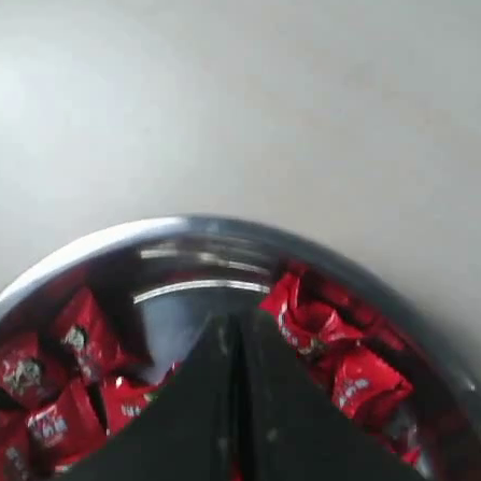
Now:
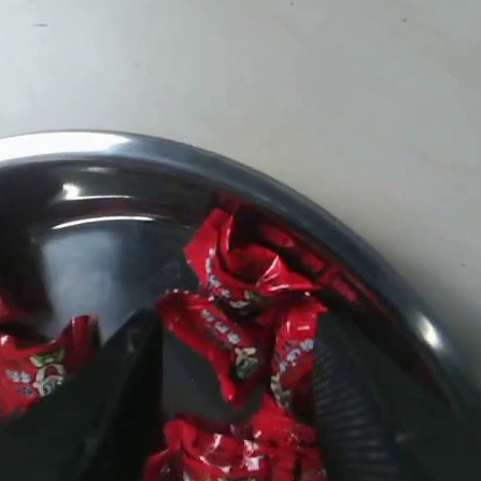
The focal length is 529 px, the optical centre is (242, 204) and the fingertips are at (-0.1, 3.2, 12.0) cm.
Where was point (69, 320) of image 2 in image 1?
[168, 366]
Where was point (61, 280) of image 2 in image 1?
[161, 334]
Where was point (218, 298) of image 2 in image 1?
[289, 346]
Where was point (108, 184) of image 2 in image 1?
[200, 257]
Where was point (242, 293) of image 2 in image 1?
[308, 341]
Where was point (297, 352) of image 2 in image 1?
[353, 389]
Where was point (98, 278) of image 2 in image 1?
[190, 332]
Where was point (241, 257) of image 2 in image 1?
[306, 312]
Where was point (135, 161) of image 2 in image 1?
[221, 237]
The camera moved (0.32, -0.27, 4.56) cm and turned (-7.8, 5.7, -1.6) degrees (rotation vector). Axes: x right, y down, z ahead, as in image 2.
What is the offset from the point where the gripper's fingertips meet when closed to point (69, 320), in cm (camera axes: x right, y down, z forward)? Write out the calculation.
In image 1: (168, 366)
Lens distortion: small
Corrected for the turn = (168, 366) rotated by (7.8, -5.7, 1.6) degrees = (113, 289)
Parallax in x = 113 - 69 = 44 px
Pixels from centre = 113 - 242 = -129 px
Depth = (focal length * move right - pixels from centre * move ahead) / parallax = (529 * 0.32 - (-129) * 4.56) / 44 = (169.28 - (-588.24)) / 44 = 757.52 / 44 = 17.2 cm
Right of the camera = (x - centre x) * depth / focal length = (69 - 242) * 17.2 / 529 = -5.6 cm
Down from the camera = (y - centre y) * depth / focal length = (320 - 204) * 17.2 / 529 = 3.8 cm
From the fingertips = (right, down, depth) - fingertips = (-5.6, 3.8, 17.2) - (-0.1, 3.2, 12.0) = (-5.5, 0.6, 5.2) cm
Is that point where the fingertips would close? no
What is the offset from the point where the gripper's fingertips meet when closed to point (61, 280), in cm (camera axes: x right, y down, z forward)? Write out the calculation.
In image 1: (161, 334)
Lens distortion: small
Corrected for the turn = (161, 334) rotated by (7.8, -5.7, 1.6) degrees = (106, 258)
Parallax in x = 106 - 61 = 45 px
Pixels from centre = 106 - 242 = -136 px
Depth = (focal length * move right - pixels from centre * move ahead) / parallax = (529 * 0.32 - (-136) * 4.56) / 45 = (169.28 - (-620.16)) / 45 = 789.44 / 45 = 17.5 cm
Right of the camera = (x - centre x) * depth / focal length = (61 - 242) * 17.5 / 529 = -6.0 cm
Down from the camera = (y - centre y) * depth / focal length = (280 - 204) * 17.5 / 529 = 2.5 cm
From the fingertips = (right, down, depth) - fingertips = (-6.0, 2.5, 17.5) - (-0.1, 3.2, 12.0) = (-5.9, -0.7, 5.5) cm
Is that point where the fingertips would close? no
